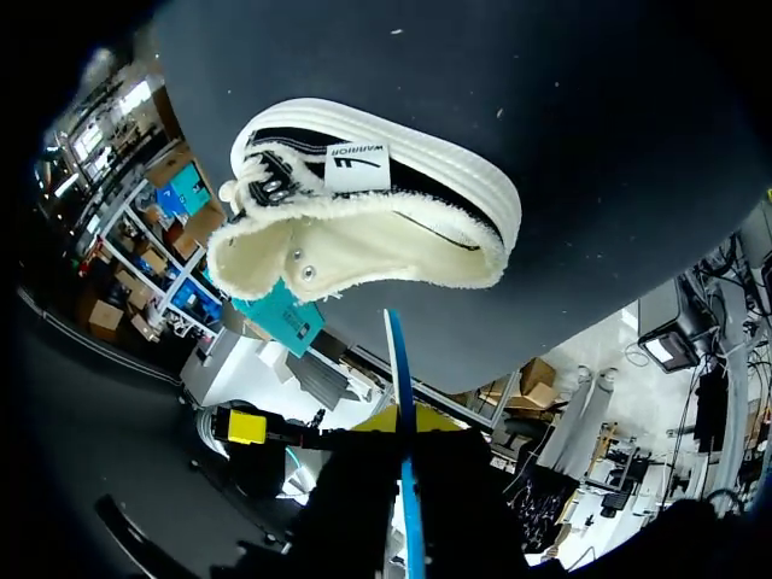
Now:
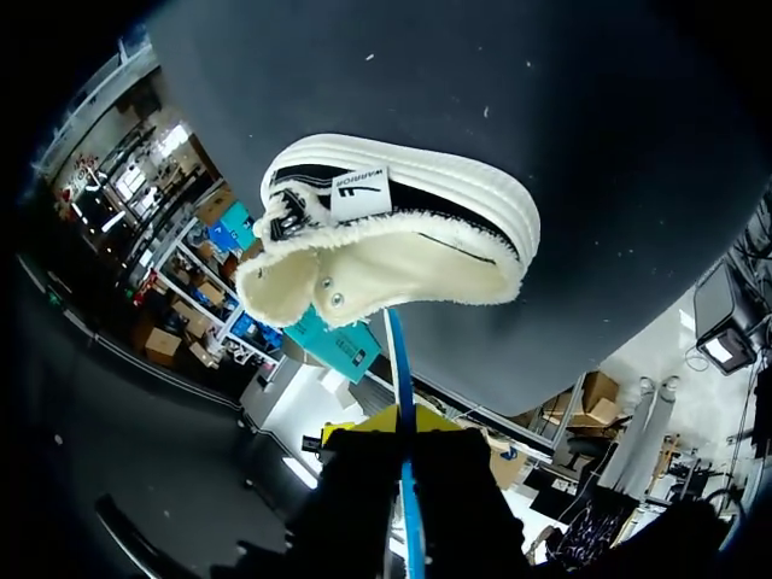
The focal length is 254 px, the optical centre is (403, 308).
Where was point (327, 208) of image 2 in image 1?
[320, 176]
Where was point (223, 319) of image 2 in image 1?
[164, 288]
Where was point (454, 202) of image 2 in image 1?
[451, 189]
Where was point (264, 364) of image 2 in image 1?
[203, 337]
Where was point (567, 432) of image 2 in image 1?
[504, 413]
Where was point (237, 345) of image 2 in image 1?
[177, 317]
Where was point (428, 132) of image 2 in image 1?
[433, 117]
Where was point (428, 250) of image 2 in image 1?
[409, 231]
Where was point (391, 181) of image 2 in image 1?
[391, 159]
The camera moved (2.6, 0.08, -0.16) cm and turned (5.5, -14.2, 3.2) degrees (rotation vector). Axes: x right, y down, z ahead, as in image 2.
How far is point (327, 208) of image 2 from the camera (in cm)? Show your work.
In image 1: (320, 176)
Lens distortion: too large to triangulate
Depth by eye ≈ 13.9 cm
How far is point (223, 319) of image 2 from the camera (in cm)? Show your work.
In image 1: (164, 288)
Lens distortion: too large to triangulate
Depth by eye ≈ 248.3 cm
